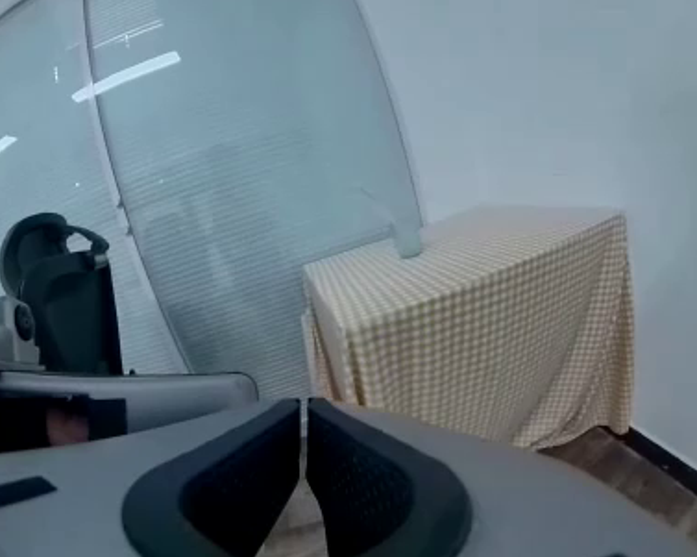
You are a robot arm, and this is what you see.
* **real distance the tabletop located at 489,317 to pixel 278,222:** 0.741 metres
* **camera range to pixel 307,272:** 0.868 metres
* **depth at the tabletop located at 489,317:** 0.515 metres
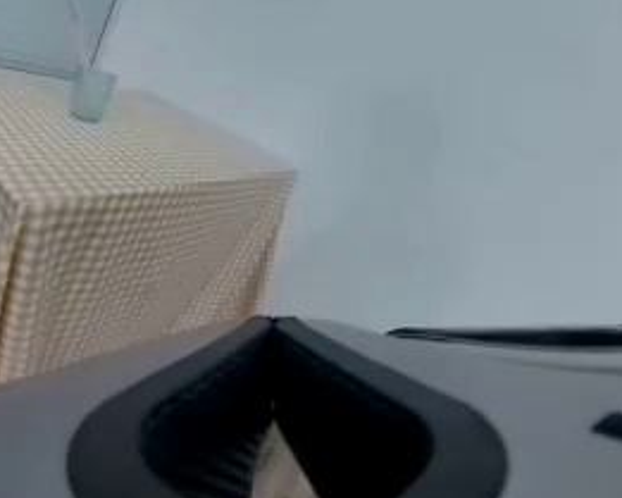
* **real distance the cup located at 89,94 to pixel 546,55:** 1.039 metres
* **camera range to the cup located at 89,94:** 0.521 metres
* **depth at pixel 365,237:** 1.033 metres
